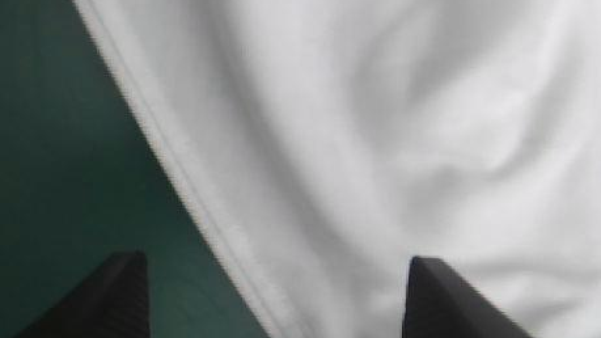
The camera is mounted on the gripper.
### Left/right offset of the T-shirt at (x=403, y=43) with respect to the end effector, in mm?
right by 36

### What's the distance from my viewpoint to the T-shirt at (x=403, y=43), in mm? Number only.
183

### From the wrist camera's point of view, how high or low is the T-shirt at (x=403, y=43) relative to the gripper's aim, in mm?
up by 32

